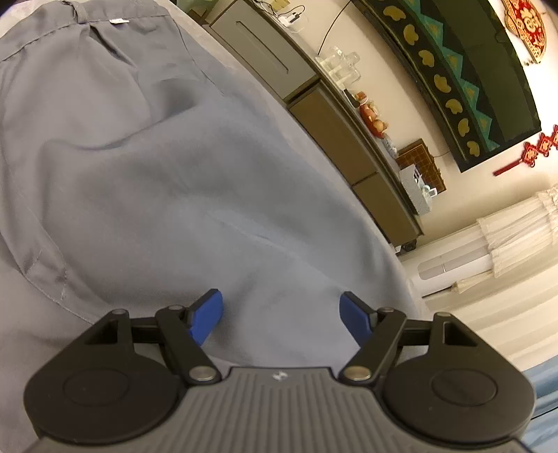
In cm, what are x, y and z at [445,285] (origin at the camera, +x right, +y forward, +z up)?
(136.2, 184.0, -37.7)

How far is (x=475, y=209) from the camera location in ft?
5.839

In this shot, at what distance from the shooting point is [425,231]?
2.050 m

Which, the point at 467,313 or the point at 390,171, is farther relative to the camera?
the point at 467,313

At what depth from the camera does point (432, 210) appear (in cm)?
190.6

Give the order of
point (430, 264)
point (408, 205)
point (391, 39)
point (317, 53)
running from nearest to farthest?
point (391, 39)
point (317, 53)
point (408, 205)
point (430, 264)

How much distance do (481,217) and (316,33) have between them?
1959mm

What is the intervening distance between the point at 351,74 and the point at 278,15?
0.542 metres

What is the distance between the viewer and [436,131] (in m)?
1.478

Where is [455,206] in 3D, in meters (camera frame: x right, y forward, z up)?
(1.453, 1.825, 0.278)

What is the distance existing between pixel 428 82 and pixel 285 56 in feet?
2.879

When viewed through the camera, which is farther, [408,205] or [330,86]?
[408,205]

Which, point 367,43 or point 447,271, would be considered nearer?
point 367,43

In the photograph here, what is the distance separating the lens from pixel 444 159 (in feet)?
5.232

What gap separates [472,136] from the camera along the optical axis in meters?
1.326

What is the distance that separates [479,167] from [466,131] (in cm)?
40.1

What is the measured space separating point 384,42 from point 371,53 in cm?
12.0

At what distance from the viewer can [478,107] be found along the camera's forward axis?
1.177m

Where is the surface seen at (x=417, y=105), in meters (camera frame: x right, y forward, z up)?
(0.903, 1.389, 0.889)

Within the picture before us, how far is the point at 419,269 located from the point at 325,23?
6.201 ft

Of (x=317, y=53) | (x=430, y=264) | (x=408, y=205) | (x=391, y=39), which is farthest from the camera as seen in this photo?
(x=430, y=264)

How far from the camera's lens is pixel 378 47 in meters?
1.191

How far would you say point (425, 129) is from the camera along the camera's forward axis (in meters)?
1.492
